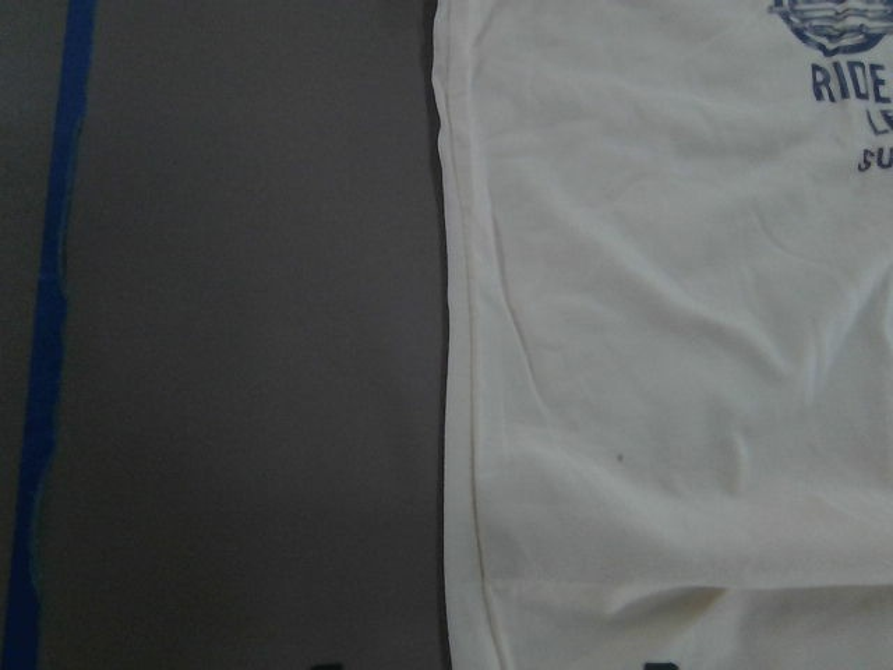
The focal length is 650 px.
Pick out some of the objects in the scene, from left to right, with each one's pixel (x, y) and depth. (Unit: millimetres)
1. blue tape strip: [21, 633]; 189 mm
2. white t-shirt: [670, 222]; 230 mm

